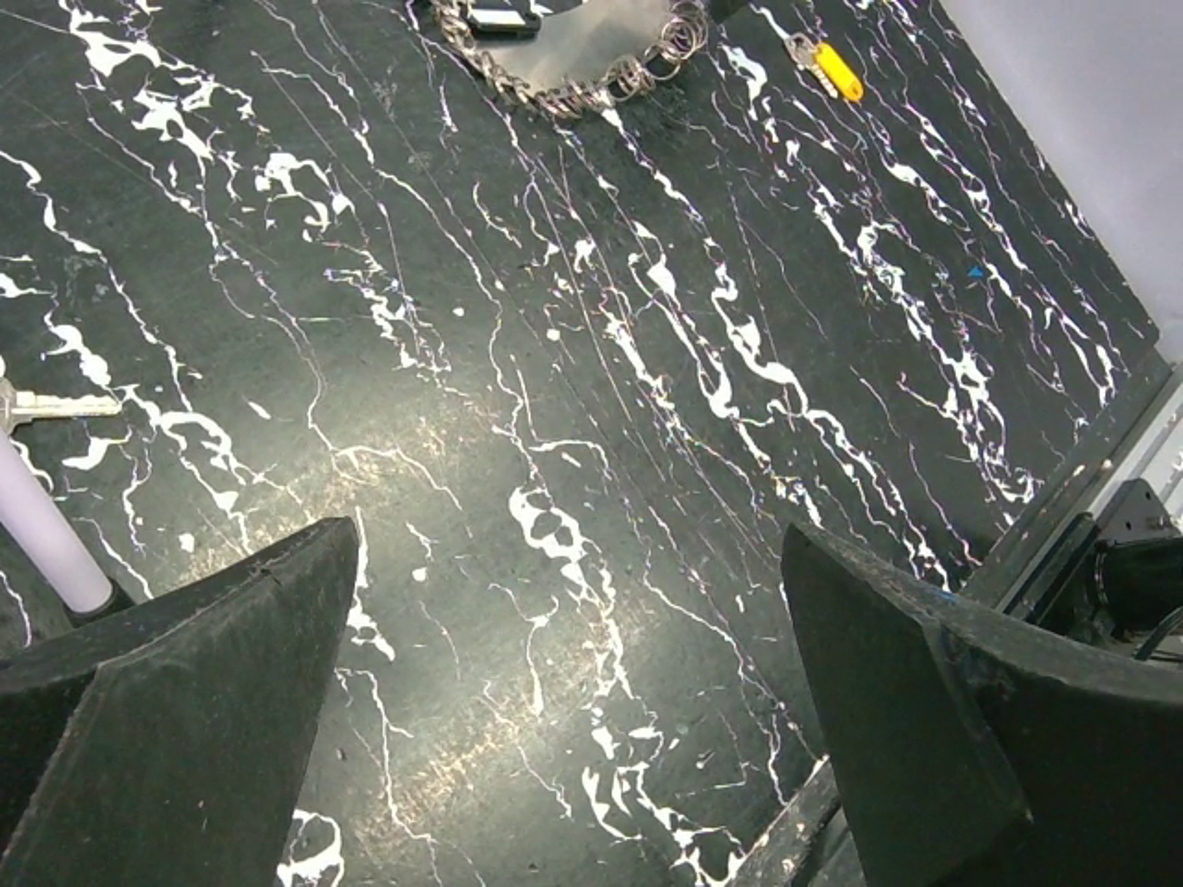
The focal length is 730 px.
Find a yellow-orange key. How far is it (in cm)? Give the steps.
Pixel: (843, 78)
Edges: (817, 47), (860, 98)
Size in pixels = √((860 − 817)² + (98 − 47)²) = 67 px
Actual size ≈ 4.8 cm
Distance = focal length × actual size / size in pixels = 730 × 4.8 / 67 = 52.3 cm
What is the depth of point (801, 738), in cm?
36.4
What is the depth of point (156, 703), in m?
0.079
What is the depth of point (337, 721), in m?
0.281
